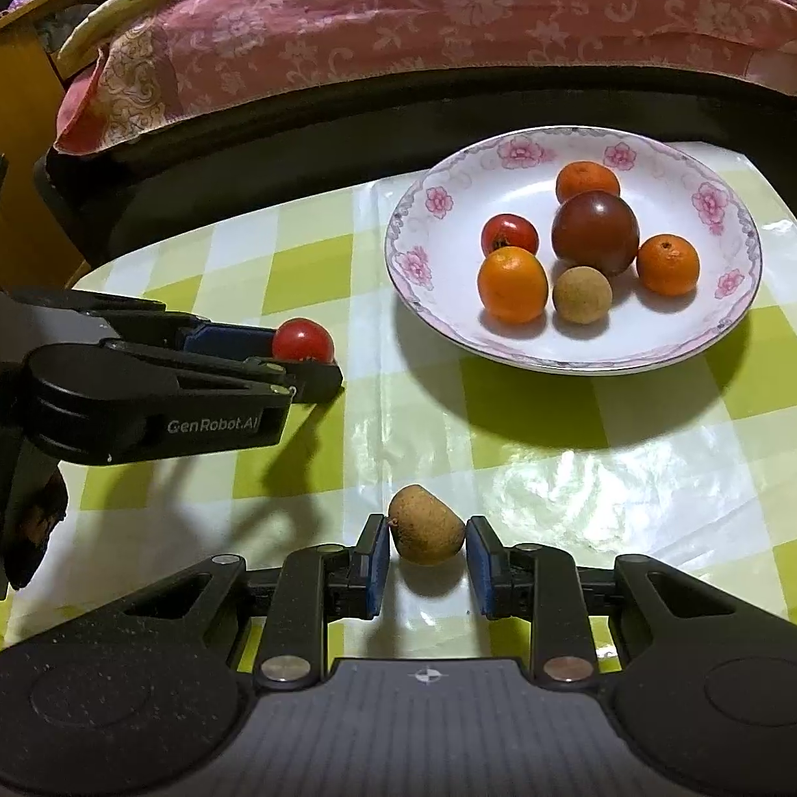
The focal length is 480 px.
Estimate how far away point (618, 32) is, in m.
0.218
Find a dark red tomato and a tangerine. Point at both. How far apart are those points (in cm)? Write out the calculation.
Dark red tomato: pixel (505, 229), depth ≈ 21.3 cm
Tangerine: pixel (512, 279), depth ≈ 19.5 cm
Difference in the image plane ≈ 3.0 cm
Depth difference = 21.3 − 19.5 = 1.8 cm
Straight-line distance = √(difference in the image plane² + depth difference²) = √(3.0² + 1.8²) = 3.5 cm
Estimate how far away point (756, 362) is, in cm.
18.2
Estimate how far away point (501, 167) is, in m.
0.258
